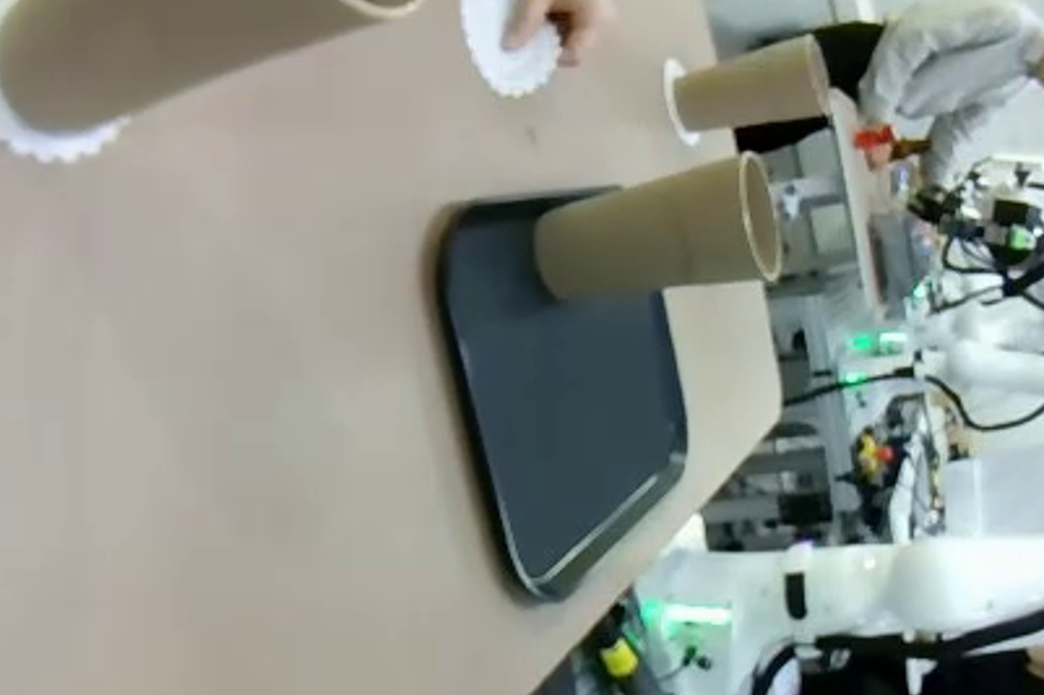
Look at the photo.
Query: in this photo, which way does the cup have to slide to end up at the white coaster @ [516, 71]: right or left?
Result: left
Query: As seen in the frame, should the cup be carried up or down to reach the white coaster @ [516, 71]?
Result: up
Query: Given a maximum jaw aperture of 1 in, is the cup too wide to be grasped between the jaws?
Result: yes
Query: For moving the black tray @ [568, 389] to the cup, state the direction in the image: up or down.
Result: up
